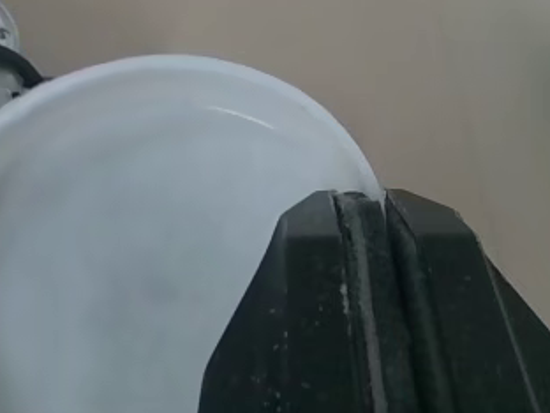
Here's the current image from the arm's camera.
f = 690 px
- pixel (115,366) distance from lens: 4 in.
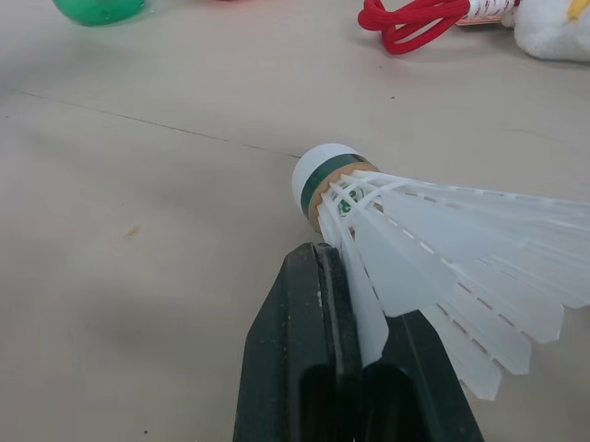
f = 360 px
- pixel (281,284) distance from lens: 3 in.
